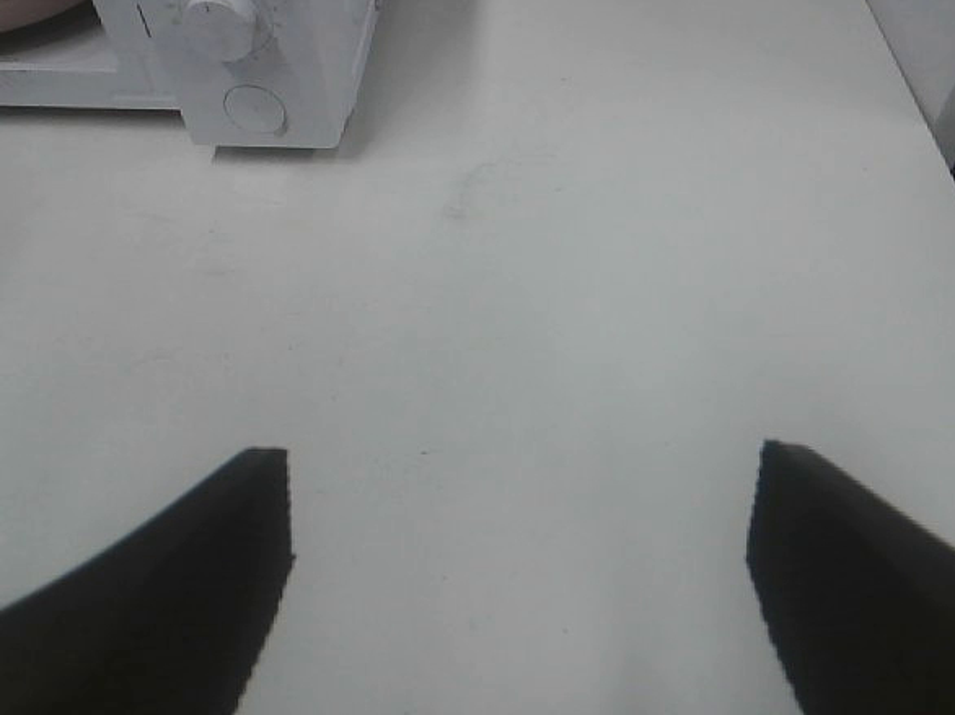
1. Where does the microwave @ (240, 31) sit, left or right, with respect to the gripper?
left
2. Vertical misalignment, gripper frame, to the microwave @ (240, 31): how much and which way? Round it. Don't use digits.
up by five centimetres
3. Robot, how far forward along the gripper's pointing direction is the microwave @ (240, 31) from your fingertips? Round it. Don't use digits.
thirty-six centimetres
